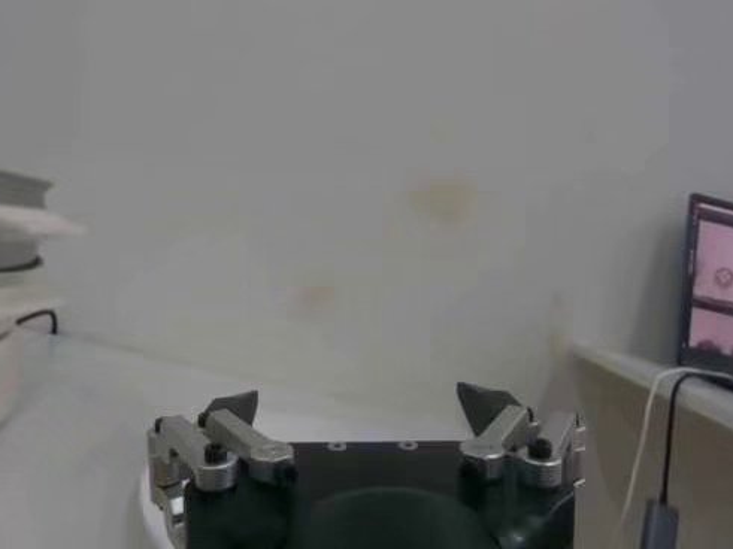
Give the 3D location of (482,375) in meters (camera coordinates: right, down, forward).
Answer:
(0.179, 0.156, 0.769)

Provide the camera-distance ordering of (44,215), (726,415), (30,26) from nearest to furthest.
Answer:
(44,215)
(726,415)
(30,26)

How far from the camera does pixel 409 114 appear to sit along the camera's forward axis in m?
0.726

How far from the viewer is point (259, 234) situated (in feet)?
2.337

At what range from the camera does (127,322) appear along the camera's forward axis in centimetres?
69.9

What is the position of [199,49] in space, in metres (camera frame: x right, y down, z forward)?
(-0.239, -0.320, 0.691)

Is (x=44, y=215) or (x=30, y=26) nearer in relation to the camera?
(x=44, y=215)

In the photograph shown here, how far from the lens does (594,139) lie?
2.501ft

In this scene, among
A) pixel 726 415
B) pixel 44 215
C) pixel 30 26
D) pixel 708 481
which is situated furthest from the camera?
pixel 708 481

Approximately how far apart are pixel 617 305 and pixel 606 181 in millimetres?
192

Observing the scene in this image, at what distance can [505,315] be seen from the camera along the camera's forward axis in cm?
76.6

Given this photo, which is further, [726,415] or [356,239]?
[356,239]

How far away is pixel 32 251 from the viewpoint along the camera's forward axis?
1.304 ft

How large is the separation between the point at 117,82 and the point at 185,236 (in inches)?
9.40

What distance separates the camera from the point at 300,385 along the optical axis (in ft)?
2.403

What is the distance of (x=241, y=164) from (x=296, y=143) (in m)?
0.085

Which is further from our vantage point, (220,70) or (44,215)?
(220,70)

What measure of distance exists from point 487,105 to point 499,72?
50 mm

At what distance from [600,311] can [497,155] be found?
29.1 centimetres

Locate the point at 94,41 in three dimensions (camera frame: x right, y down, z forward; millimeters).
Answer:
(-387, -333, 679)

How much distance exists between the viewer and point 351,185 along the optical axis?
0.723 meters

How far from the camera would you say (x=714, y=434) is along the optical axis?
76.6cm

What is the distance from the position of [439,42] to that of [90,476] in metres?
0.690
